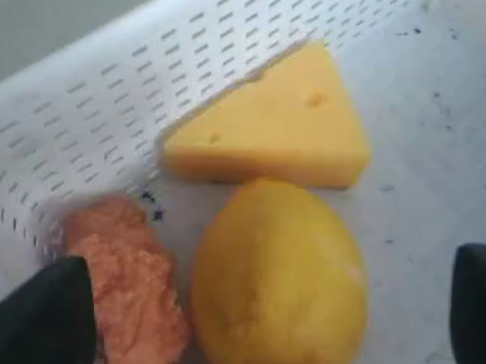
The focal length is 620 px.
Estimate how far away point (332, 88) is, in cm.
21.7
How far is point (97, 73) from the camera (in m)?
0.164
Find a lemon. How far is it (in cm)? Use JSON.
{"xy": [279, 279], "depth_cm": 16.7}
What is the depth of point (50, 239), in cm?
19.6
